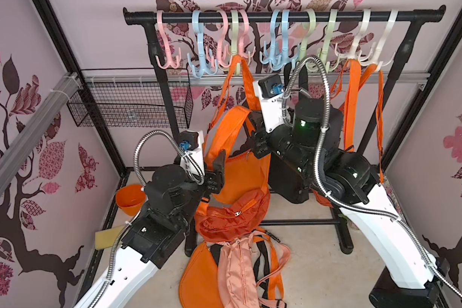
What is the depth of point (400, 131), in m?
1.10
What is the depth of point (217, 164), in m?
0.57
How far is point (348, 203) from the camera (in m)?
0.42
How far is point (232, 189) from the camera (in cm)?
92.0
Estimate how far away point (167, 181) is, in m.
0.45
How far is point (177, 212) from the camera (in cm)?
47.7
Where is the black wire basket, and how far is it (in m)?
(167, 104), 0.716 m
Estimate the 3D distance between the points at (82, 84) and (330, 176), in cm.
89.6
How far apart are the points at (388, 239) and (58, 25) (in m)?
1.02
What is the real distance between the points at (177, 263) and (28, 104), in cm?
63.0
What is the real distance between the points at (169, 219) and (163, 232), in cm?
2.5
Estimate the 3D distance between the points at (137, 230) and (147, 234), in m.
0.02
